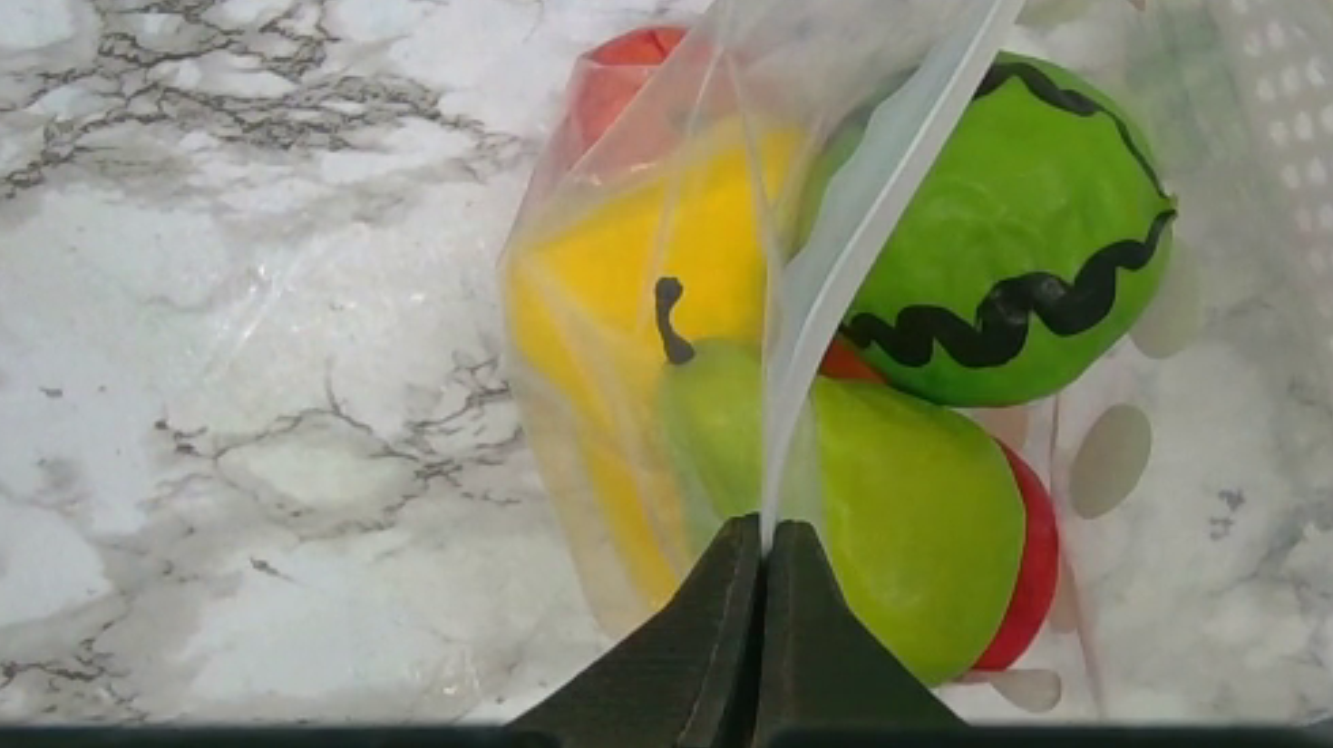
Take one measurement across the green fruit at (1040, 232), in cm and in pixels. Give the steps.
Actual span ≈ 7.1 cm
Edges: (942, 400), (1116, 105)
Span in pixels = √((1116 − 942)² + (400 − 105)²) = 342 px
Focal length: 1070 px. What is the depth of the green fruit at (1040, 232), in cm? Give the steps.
Distance = focal length × actual span ÷ span in pixels = 1070 × 7.1 ÷ 342 = 22.2 cm
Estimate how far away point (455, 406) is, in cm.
34.6
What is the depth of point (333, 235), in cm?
33.6
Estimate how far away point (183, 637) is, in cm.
34.2
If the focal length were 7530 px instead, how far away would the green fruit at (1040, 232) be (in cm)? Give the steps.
Distance = focal length × actual span ÷ span in pixels = 7530 × 7.1 ÷ 342 = 156.3 cm
